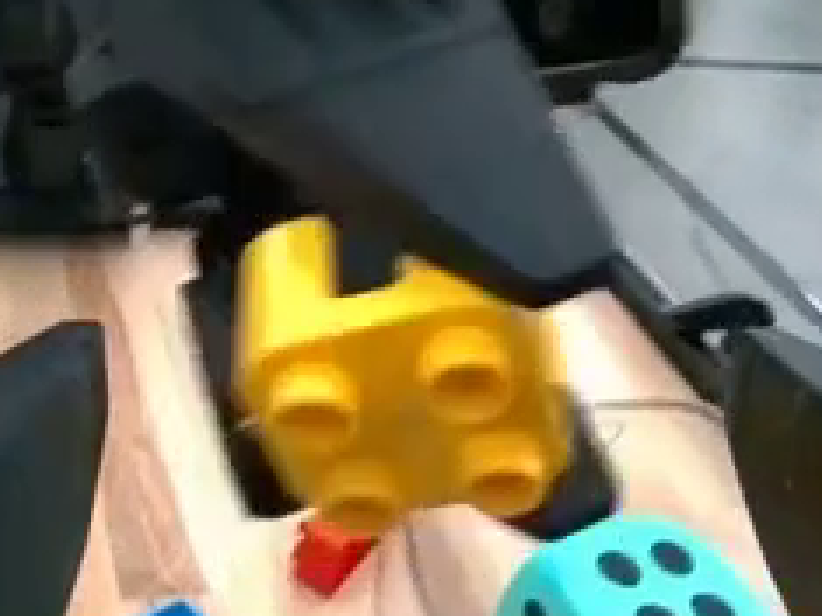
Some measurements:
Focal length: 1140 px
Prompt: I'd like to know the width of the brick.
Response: roughly 36mm

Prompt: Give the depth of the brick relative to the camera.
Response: roughly 119mm

